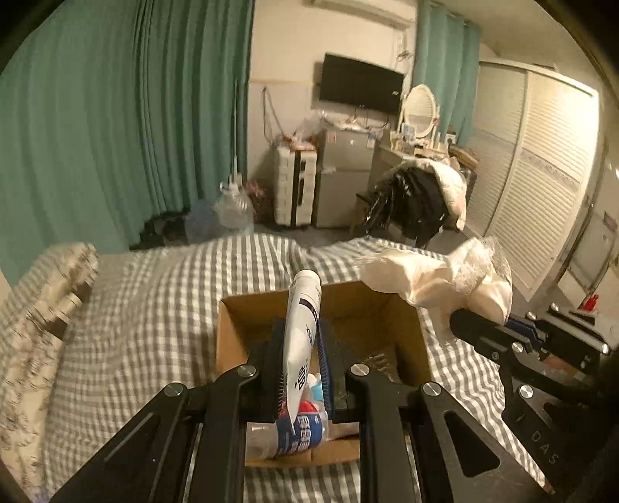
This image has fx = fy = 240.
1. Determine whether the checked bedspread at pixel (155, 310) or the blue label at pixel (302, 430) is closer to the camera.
the blue label
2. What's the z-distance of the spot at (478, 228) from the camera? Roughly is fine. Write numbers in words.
one hundred ninety-four centimetres
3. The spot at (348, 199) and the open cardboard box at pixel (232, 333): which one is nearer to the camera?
the open cardboard box at pixel (232, 333)
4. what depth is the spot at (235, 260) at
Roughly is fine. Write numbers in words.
forty centimetres
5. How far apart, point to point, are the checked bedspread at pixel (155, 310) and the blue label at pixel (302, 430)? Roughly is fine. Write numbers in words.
twenty-five centimetres
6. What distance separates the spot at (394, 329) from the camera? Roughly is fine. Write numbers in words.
twenty-nine centimetres
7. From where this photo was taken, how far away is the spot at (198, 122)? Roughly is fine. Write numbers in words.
one hundred fifty-four centimetres
